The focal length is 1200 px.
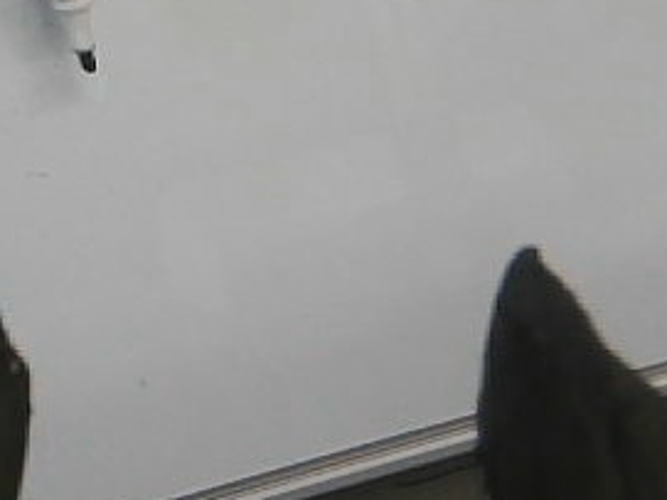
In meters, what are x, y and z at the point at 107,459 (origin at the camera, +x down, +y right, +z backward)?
(0.081, -0.089, -0.482)

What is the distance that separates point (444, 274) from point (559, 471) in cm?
37.3

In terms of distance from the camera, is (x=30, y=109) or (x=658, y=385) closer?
(x=30, y=109)

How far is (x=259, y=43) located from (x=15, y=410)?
296 mm

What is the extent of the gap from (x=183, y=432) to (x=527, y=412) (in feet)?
1.258

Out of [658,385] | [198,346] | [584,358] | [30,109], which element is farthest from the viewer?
[658,385]

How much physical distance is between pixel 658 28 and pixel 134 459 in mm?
259

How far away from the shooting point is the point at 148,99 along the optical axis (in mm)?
405

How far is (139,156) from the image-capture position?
16.36 inches

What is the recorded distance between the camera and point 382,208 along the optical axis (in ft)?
1.487

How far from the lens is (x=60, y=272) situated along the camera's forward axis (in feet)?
1.415

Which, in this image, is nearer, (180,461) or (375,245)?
(375,245)

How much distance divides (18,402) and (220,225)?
0.318m

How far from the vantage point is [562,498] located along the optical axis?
0.104m

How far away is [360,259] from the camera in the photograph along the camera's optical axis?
0.463m

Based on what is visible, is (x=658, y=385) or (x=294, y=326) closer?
(x=294, y=326)

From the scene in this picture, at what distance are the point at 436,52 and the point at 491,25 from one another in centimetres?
2.1

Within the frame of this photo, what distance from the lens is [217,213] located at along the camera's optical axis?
436 mm

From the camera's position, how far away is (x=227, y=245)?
1.457ft

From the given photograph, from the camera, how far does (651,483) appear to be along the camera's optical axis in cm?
8.9

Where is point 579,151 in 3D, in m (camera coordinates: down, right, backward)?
(-0.038, 0.093, -0.463)

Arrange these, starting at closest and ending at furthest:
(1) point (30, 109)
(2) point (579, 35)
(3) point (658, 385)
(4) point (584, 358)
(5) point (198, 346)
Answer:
(4) point (584, 358) < (1) point (30, 109) < (2) point (579, 35) < (5) point (198, 346) < (3) point (658, 385)

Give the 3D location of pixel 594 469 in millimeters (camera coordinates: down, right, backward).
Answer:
(17, 20, -98)
